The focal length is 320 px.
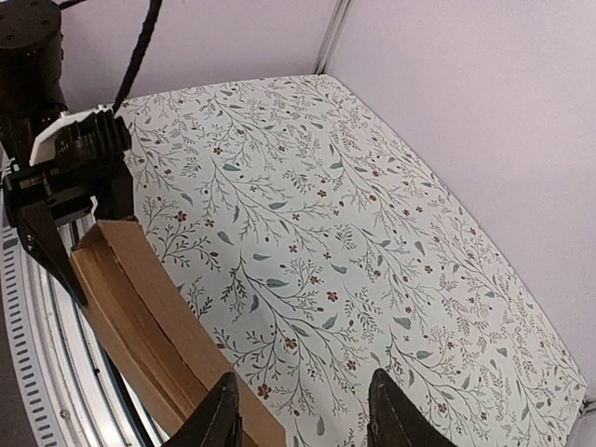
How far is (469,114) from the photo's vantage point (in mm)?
596

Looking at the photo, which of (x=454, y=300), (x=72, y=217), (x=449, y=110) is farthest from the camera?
(x=449, y=110)

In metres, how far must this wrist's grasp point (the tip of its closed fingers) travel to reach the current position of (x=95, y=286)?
0.135

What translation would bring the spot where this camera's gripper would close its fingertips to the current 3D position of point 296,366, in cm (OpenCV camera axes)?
(-0.5, 13.1, 28.3)

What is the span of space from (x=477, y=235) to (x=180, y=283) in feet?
1.976

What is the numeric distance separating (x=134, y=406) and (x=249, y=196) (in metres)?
0.360

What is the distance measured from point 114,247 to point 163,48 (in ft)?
2.067

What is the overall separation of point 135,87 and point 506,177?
0.853 meters

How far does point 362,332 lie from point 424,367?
0.114 m

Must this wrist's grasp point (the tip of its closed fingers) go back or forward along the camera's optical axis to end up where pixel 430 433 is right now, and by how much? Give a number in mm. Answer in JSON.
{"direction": "back", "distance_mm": 37}

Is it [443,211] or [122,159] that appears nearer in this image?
[122,159]

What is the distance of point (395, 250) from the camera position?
0.536 metres

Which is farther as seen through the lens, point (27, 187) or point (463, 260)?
point (463, 260)

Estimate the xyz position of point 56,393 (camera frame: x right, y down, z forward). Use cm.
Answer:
(-28.7, 20.3, 26.0)

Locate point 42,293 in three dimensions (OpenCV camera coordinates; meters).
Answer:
(-0.344, 0.097, 0.321)

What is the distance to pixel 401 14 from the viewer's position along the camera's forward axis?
0.634 m

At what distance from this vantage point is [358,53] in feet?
2.586

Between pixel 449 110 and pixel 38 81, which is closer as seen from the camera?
pixel 38 81

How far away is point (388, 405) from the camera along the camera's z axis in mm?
69

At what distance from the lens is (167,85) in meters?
0.681

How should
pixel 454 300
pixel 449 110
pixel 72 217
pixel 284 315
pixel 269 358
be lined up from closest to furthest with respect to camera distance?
pixel 72 217 → pixel 269 358 → pixel 284 315 → pixel 454 300 → pixel 449 110

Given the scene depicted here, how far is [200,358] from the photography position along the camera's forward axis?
175 mm

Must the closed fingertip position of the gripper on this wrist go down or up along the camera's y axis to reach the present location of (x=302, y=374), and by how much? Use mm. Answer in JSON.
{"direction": "down", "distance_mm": 141}

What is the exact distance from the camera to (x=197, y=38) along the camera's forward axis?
0.628 metres

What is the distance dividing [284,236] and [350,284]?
4.97 inches

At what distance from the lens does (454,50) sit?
56.9 cm

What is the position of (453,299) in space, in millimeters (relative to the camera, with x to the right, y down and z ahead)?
(275, 138, 507)
